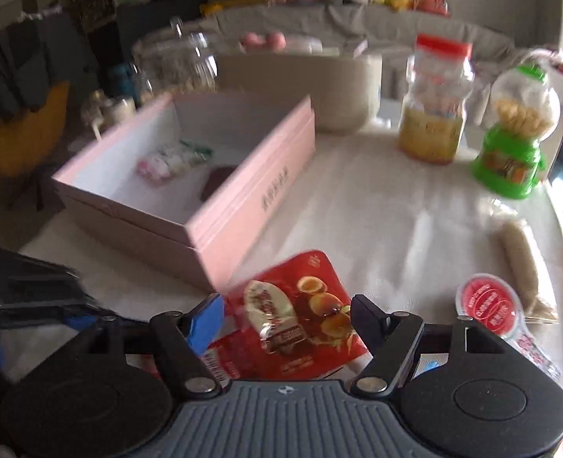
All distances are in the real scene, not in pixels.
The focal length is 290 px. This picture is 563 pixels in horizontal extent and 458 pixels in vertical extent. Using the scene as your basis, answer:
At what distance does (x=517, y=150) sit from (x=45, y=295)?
0.426 m

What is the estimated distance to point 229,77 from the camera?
0.373 metres

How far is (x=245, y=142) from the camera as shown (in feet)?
1.087

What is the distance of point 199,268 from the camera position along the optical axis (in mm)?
185

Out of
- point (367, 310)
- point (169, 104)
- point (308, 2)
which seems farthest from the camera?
point (308, 2)

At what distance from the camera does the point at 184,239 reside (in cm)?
16.9

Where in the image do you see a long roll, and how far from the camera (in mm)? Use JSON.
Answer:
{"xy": [521, 258], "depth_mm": 182}

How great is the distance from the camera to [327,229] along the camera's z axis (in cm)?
24.3

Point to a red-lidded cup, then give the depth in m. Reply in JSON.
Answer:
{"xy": [487, 304], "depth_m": 0.161}

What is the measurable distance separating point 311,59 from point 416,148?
164 mm

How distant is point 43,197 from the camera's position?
128.9 centimetres

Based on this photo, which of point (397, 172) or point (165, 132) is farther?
point (165, 132)

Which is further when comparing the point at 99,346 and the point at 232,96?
the point at 232,96

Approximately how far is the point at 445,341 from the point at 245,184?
16.2 centimetres

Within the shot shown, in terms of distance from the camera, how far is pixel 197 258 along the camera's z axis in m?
0.176

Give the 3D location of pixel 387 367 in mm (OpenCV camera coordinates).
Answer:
(26, 34, 61)

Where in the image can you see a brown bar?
[215, 179]

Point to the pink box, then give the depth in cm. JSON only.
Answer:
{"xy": [243, 200], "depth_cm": 20.4}

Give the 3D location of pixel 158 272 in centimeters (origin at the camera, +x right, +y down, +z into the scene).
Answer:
(-10.0, 3.5, 22.1)

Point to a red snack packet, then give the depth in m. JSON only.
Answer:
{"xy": [293, 318], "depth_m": 0.155}

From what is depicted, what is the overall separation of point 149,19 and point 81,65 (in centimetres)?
89.5

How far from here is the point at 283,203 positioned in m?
0.269

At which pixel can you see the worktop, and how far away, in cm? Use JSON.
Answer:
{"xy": [380, 209], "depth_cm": 25.6}
